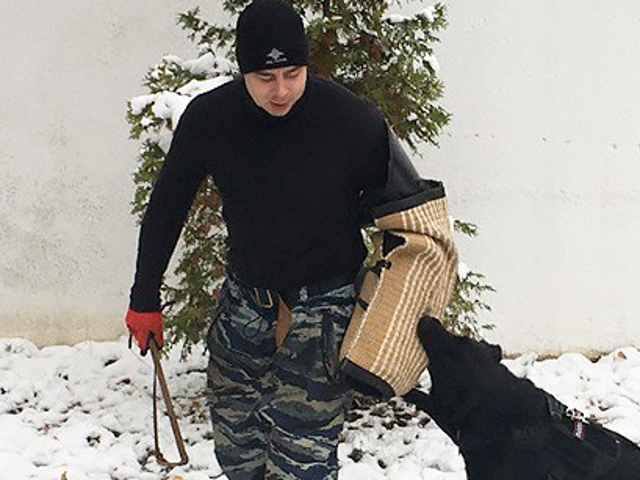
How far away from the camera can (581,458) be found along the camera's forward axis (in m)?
4.43

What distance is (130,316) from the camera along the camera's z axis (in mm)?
4489

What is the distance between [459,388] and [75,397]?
3344mm

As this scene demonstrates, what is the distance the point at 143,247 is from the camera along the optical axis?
450cm

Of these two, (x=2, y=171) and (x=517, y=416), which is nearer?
(x=517, y=416)

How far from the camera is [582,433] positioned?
4.47 m

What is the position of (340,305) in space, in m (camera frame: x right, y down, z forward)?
(0.06, 0.20, 4.35)

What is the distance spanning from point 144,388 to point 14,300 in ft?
3.39

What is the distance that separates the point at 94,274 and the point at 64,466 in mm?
1534

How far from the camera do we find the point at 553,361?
739cm

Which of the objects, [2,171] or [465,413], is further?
[2,171]

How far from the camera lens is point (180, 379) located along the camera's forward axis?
7.40 meters

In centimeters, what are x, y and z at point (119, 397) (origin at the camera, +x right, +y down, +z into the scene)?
(-101, 81, 726)

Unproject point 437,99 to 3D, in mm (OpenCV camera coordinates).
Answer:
(588, -704, 7089)

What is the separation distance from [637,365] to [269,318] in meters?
3.43

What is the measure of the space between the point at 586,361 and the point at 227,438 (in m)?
3.24

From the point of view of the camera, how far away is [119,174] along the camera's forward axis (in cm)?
771

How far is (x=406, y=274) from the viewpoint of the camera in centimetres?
424

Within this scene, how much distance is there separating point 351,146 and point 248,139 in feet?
1.03

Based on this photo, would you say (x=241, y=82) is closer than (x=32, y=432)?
Yes

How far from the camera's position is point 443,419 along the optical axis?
4.48 meters
